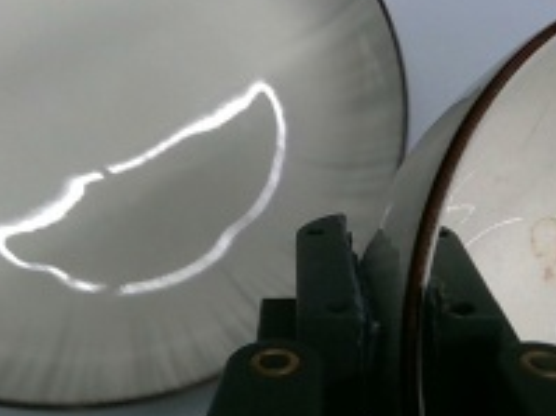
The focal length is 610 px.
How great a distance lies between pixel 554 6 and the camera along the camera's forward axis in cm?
25.5

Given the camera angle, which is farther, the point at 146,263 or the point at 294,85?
the point at 294,85

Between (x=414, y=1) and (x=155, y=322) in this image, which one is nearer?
(x=155, y=322)

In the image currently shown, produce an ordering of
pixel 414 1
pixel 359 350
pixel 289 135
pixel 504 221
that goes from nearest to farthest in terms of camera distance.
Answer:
pixel 359 350
pixel 504 221
pixel 289 135
pixel 414 1

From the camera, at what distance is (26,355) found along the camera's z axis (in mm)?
162

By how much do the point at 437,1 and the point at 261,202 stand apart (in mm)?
120

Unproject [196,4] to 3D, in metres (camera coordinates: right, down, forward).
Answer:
(-0.027, -0.069, 0.209)

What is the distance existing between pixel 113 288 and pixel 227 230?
0.124ft

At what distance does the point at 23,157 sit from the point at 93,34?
46 mm

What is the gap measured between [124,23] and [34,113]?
4.1 centimetres

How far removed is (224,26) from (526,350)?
0.166m

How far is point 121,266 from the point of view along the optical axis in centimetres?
18.0

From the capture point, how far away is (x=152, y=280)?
18.0cm

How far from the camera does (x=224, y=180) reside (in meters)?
0.194

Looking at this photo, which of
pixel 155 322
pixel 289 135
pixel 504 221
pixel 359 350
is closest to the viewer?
pixel 359 350

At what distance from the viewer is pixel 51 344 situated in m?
0.167

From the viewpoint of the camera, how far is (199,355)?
0.541 feet

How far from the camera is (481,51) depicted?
0.241 metres

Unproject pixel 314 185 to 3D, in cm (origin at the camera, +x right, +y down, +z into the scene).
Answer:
(1.2, -0.7, 19.5)

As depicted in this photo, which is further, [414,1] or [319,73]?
[414,1]

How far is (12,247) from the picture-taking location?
0.582 ft

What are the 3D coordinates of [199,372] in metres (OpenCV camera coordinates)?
(-0.020, 0.043, 0.158)

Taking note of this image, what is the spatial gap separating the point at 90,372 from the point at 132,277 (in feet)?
0.101
